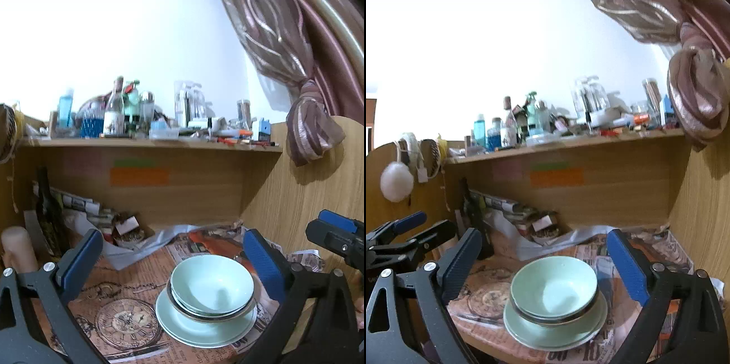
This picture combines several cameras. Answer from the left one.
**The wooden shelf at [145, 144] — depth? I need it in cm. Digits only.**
36

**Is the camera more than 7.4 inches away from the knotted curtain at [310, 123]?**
Yes.

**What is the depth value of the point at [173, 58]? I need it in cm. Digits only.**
55

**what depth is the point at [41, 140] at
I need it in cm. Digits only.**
29

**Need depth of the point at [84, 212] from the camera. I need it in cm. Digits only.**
42

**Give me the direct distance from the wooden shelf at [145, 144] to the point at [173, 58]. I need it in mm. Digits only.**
444

